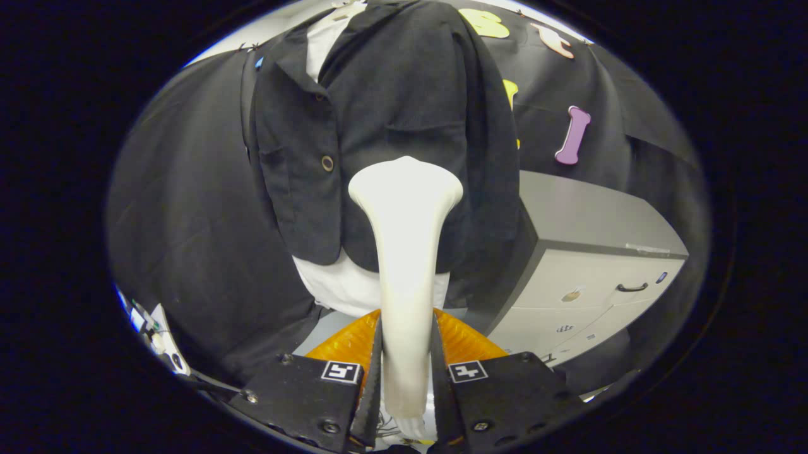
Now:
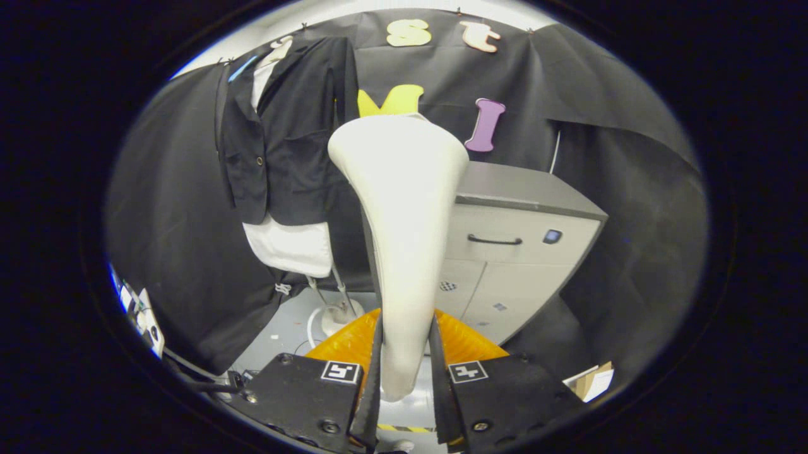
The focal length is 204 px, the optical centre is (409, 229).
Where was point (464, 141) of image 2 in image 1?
[555, 153]
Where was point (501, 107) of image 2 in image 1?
[588, 118]
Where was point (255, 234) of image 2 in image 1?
[315, 274]
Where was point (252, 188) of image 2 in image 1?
[310, 208]
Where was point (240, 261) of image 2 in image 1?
[276, 274]
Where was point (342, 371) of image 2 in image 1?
on the gripper
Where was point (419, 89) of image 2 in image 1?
[513, 87]
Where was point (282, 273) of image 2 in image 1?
hidden
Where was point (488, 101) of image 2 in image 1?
[578, 109]
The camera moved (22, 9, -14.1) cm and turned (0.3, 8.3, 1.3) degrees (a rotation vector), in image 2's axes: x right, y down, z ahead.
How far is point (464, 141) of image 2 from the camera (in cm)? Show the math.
Same point in image 1: (555, 153)
Lens distortion: too large to triangulate
Estimated depth ≈ 75.7 cm
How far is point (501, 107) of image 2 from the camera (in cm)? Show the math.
Same point in image 1: (588, 118)
Lens distortion: too large to triangulate
Estimated depth ≈ 64.8 cm
